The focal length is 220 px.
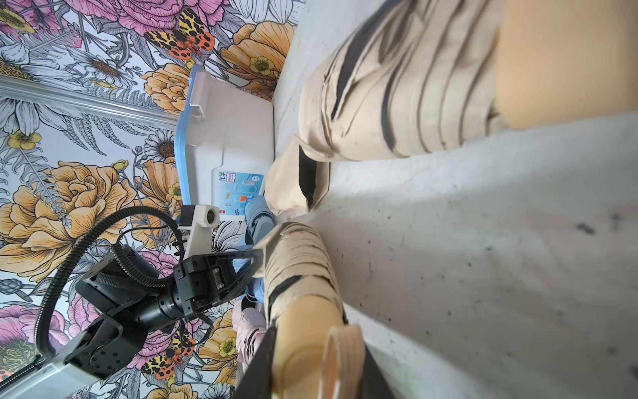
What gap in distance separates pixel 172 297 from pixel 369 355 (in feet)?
1.076

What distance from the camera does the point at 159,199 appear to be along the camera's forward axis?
75.6cm

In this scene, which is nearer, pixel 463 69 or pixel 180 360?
pixel 463 69

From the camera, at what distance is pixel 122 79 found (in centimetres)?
61.8

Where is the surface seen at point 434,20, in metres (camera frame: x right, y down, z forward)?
(0.039, -0.056, 0.071)

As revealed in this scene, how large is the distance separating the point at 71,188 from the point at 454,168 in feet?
3.240

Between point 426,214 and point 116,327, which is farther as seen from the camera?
point 116,327

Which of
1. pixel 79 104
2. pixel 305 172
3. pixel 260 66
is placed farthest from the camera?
pixel 79 104

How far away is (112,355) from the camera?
1.003ft

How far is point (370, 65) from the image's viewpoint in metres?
0.093

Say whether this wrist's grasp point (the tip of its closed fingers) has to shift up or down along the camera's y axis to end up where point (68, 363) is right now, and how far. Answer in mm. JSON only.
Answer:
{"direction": "down", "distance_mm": 142}

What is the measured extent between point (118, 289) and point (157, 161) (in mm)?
612

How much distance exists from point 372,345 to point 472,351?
66 millimetres

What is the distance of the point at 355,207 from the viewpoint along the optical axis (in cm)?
16.8

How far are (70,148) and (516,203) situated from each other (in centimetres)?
103.3

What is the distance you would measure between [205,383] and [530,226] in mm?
970

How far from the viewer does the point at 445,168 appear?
101 millimetres

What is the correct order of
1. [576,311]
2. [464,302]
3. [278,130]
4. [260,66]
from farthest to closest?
[260,66]
[278,130]
[464,302]
[576,311]

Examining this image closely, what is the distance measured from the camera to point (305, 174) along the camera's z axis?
0.218 m

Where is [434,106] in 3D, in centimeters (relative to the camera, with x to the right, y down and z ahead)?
(4.0, -3.1, 7.3)

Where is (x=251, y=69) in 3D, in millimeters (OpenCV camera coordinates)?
(-155, -323, 555)

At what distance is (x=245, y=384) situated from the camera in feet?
0.205

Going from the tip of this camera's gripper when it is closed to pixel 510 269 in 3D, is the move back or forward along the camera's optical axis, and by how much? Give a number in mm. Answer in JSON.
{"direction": "back", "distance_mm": 20}

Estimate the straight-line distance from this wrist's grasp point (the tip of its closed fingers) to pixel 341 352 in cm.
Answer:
3.6

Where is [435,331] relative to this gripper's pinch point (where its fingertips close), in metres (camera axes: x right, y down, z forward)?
(0.054, 0.001, 0.006)

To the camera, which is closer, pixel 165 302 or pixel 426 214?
pixel 426 214

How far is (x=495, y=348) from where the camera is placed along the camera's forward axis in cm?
7.9
